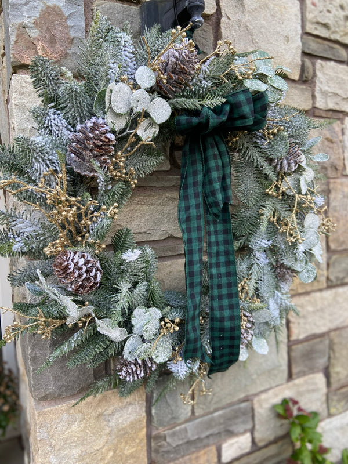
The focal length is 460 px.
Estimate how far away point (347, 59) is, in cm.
97.6
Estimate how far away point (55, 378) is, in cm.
69.2
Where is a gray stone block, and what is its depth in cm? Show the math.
Position in the image: (309, 356)
Opposite edges: (291, 369), (328, 343)
Span in pixels = √((328 - 291)² + (369 - 343)²) = 45 px
Real span ≈ 10.0 cm
Distance from the camera = focal length · real span / span in pixels = 460 · 10.0 / 45 = 102.2 cm
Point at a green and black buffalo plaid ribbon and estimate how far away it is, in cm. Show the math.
Position in the image: (214, 220)
Opposite edges: (210, 373), (228, 94)
Span in pixels = √((228 - 210)² + (373 - 94)²) = 280 px
Real span ≈ 41.1 cm
Distance from the camera = focal length · real span / span in pixels = 460 · 41.1 / 280 = 67.5 cm
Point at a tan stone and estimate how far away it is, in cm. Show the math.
Position in the image: (247, 376)
Opposite edges: (195, 409), (286, 352)
Span in pixels = √((286 - 195)² + (409 - 352)²) = 107 px
Real span ≈ 21.2 cm
Distance from the camera = focal length · real span / span in pixels = 460 · 21.2 / 107 = 91.1 cm
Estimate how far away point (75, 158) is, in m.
0.608
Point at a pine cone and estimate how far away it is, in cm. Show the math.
Position in the image: (90, 146)
Opposite edges: (80, 173), (102, 118)
Span in pixels = √((102 - 80)² + (173 - 118)²) = 59 px
Real span ≈ 7.7 cm
Distance from the camera = focal length · real span / span in pixels = 460 · 7.7 / 59 = 60.0 cm
